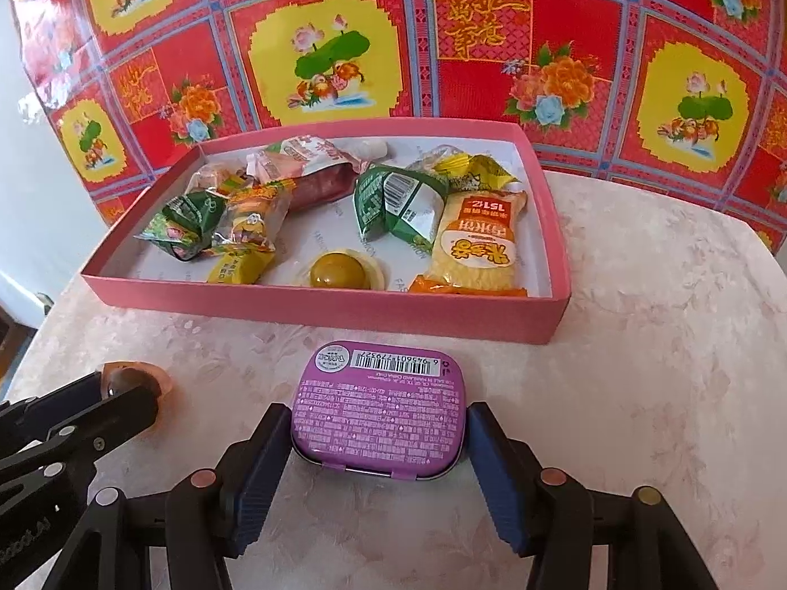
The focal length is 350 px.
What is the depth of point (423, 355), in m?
0.12
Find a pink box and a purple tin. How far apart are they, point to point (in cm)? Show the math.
Pink box: at (457, 315), depth ≈ 13.2 cm
Purple tin: at (372, 408), depth ≈ 11.0 cm
Gap across the image ≈ 4.4 cm
Depth gap = 13.2 − 11.0 = 2.2 cm
Distance = √(gap across the image² + depth gap²) = √(4.4² + 2.2²) = 4.9 cm
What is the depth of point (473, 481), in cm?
11.1
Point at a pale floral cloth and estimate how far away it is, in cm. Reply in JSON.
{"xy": [662, 394], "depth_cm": 11.6}
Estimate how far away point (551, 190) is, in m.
0.21
